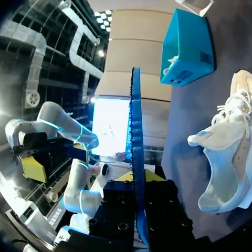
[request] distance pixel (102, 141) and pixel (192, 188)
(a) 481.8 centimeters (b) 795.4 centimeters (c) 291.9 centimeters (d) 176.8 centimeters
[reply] (d) 176.8 centimeters
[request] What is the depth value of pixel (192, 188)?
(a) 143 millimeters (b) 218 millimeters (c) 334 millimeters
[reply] (c) 334 millimeters
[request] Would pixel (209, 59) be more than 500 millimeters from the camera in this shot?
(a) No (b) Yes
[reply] (a) No
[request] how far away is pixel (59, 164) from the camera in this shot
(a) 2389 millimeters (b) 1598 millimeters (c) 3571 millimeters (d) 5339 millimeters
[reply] (d) 5339 millimeters
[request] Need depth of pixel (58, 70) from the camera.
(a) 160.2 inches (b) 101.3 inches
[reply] (a) 160.2 inches
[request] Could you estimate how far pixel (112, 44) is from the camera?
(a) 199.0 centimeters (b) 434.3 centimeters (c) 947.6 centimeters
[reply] (a) 199.0 centimeters
